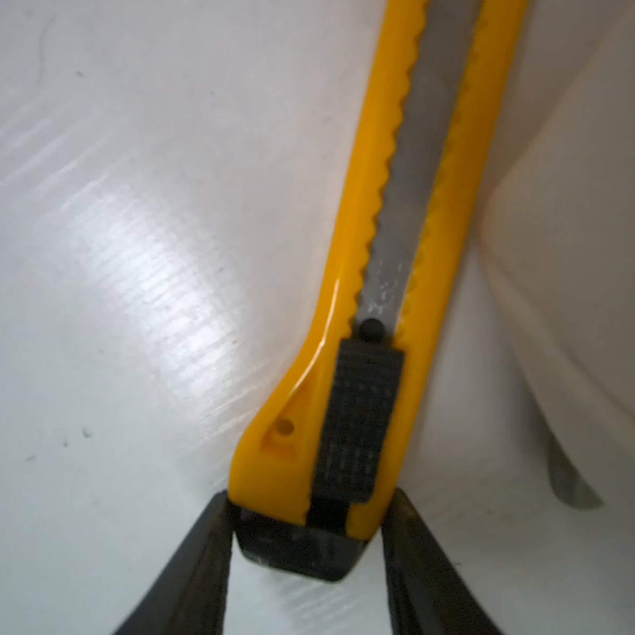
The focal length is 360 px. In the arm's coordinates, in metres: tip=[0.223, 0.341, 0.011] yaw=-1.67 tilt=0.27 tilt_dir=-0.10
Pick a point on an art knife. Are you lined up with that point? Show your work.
Art knife: pixel (281, 439)
Going straight down, the gripper lands at: (302, 514)
Offset right in the picture ~ -0.005 m
Offset up in the picture ~ 0.025 m
Picture right, in the arm's axes = (cos(yaw), sin(yaw)) = (cos(-1.67), sin(-1.67)) = (-0.099, -0.995)
Picture up, in the arm's axes = (-sin(yaw), cos(yaw)) = (0.995, -0.099)
Move = offset right * picture right + offset up * picture up = -0.005 * (-0.099, -0.995) + 0.025 * (0.995, -0.099) = (0.025, 0.003) m
Goal = tip + move = (0.223, 0.341) + (0.025, 0.003) = (0.248, 0.344) m
Length of the move = sqrt(0.025**2 + 0.003**2) = 0.025 m
Lined up (within 0.02 m)? 0.025 >= 0.02, so no
